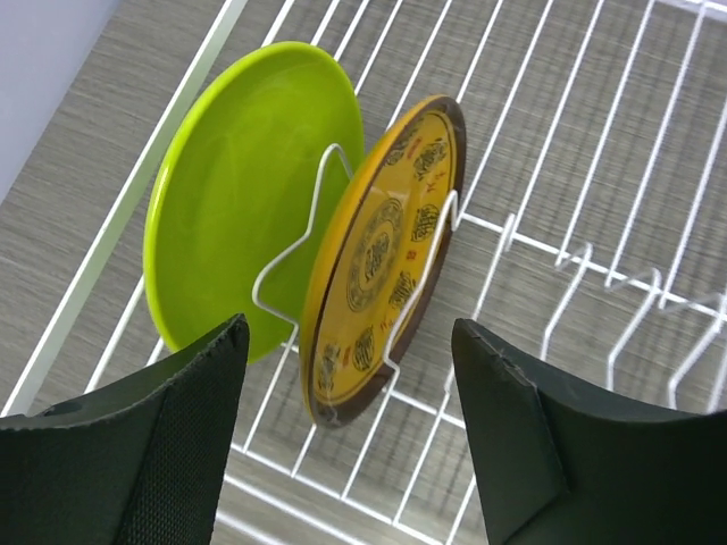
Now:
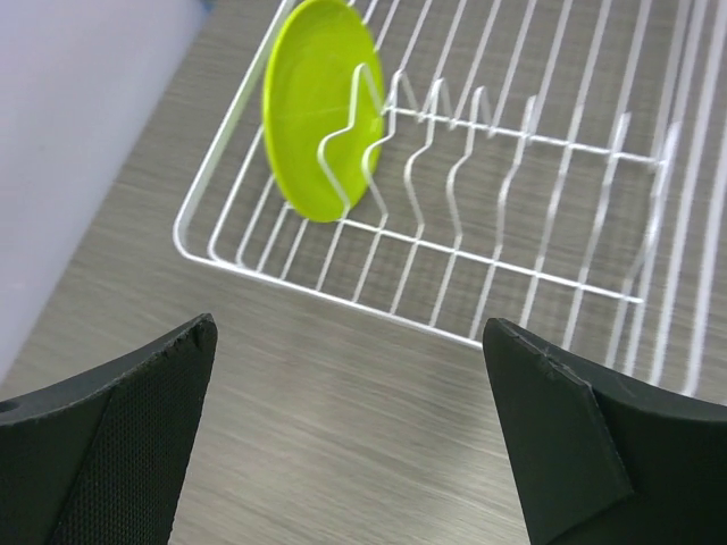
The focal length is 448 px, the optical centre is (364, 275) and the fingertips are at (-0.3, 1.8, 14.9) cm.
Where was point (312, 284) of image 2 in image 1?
[238, 441]
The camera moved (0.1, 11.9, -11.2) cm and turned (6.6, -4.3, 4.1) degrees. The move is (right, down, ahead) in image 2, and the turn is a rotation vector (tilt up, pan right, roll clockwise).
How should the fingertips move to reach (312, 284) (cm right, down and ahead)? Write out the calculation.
Same point in image 1: (238, 441)
Lens distortion: small
Without the rotation = (238, 441) rotated by (-6.6, 4.3, -4.1) degrees = (282, 507)
Shift in y = 507 - 284 = 223 px
Pixels from centre = 507 - 275 = 232 px
Depth = (focal length * move down - pixels from centre * move ahead) / shift = (448 * 11.9 - 232 * (-11.2)) / 223 = (5331.2 - (-2598.4)) / 223 = 7929.6 / 223 = 35.6 cm
Right of the camera = (x - centre x) * depth / focal length = (312 - 364) * 35.6 / 448 = -4.1 cm
Down from the camera = (y - centre y) * depth / focal length = (284 - 275) * 35.6 / 448 = 0.7 cm
Offset = (right, down, depth) - fingertips = (-4.1, 0.7, 35.6) - (-0.3, 1.8, 14.9) = (-3.8, -1.1, 20.7) cm
Between the fingers? no
